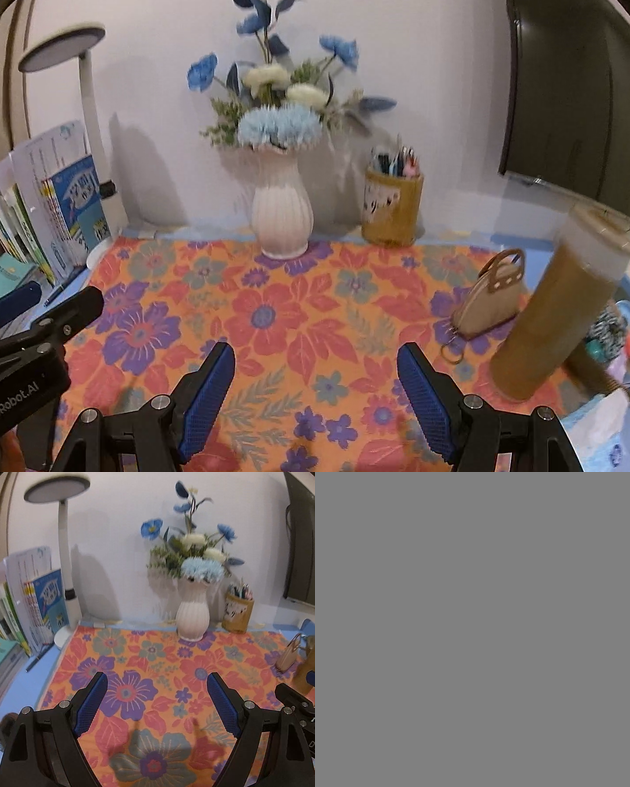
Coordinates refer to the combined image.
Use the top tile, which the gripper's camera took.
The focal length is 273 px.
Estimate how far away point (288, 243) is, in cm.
37.8
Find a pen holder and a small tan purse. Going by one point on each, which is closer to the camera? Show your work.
Pen holder: at (393, 210), depth ≈ 38.5 cm
Small tan purse: at (494, 303), depth ≈ 25.5 cm
Comparison: 25.5 < 38.5
Closer to the camera: small tan purse
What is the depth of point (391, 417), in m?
0.211
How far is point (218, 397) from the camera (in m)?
0.090
